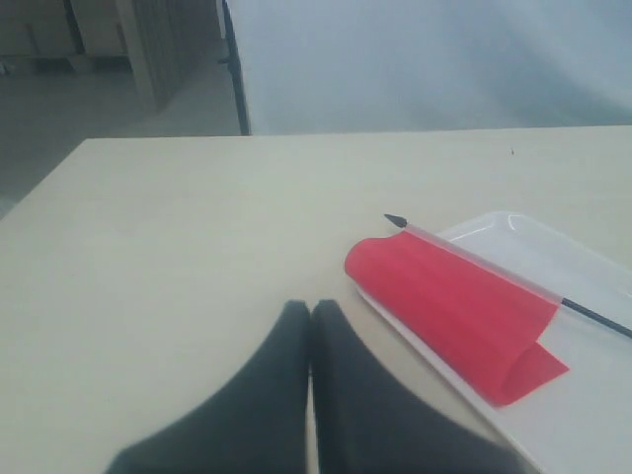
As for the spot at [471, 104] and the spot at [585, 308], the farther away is the spot at [471, 104].
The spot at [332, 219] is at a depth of 49.1 cm.
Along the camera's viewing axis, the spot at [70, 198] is 55.7 cm out.
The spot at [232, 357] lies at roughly 34.8 cm from the camera.
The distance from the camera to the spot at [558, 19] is 75.8 cm.
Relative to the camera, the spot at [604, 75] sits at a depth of 78.7 cm.
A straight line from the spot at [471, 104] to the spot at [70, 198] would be 64.5 cm long.
